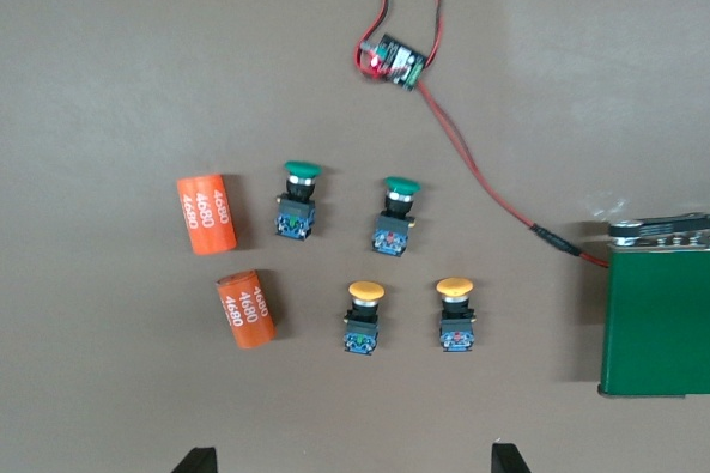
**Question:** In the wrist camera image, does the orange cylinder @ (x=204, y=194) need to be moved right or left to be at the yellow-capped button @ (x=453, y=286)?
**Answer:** right

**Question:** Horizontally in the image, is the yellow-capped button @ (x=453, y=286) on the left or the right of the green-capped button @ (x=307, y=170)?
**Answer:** right

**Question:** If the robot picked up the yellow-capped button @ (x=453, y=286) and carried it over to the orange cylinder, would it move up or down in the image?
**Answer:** up

